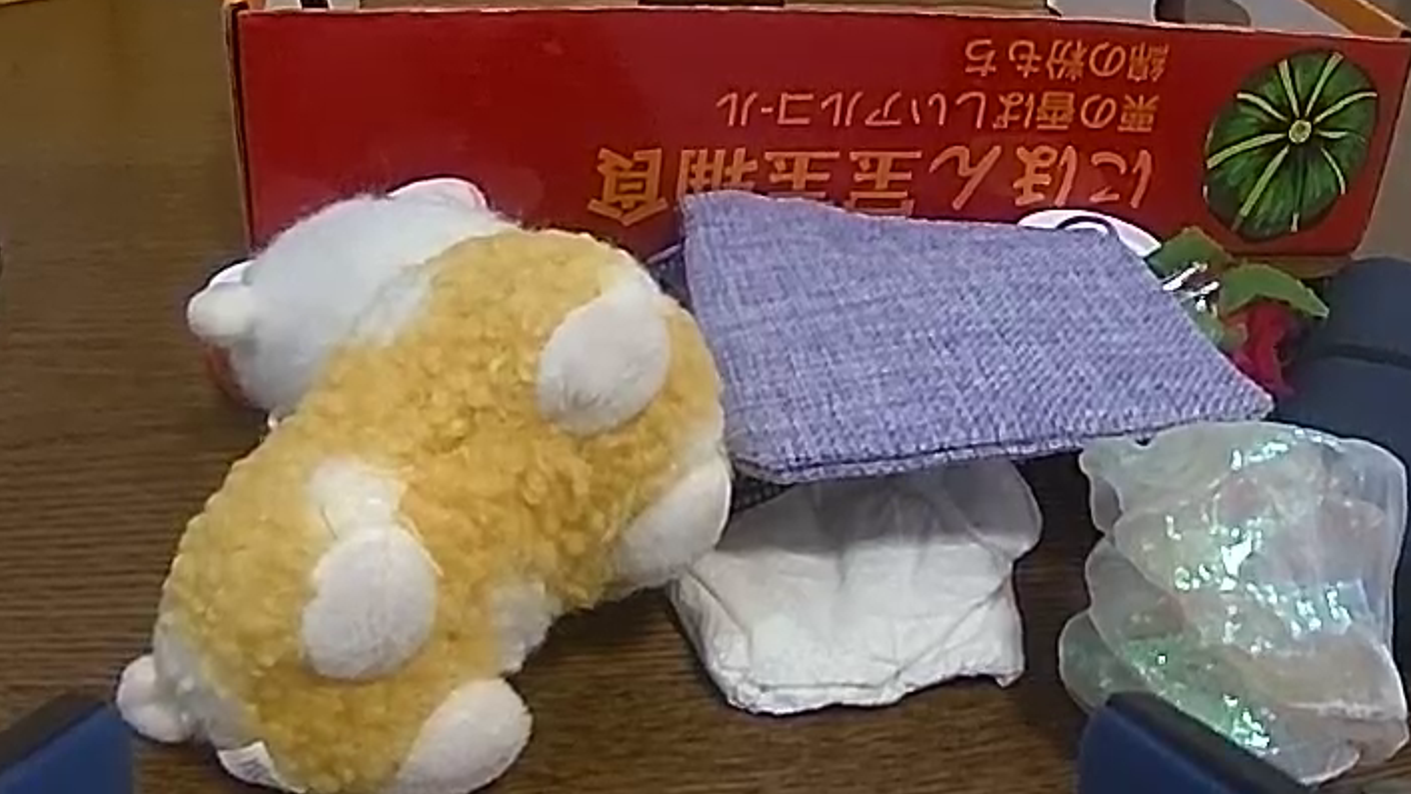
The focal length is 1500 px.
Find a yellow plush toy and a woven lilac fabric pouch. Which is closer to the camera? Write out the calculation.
Yellow plush toy: pixel (500, 441), depth ~ 21.7 cm
Woven lilac fabric pouch: pixel (868, 343), depth ~ 27.2 cm
Compare the depths: 21.7 < 27.2
Closer: yellow plush toy
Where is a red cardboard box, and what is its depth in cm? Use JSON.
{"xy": [600, 35], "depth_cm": 34.5}
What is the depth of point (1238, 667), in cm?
20.4
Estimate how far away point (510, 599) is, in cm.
21.8
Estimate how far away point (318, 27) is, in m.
0.336
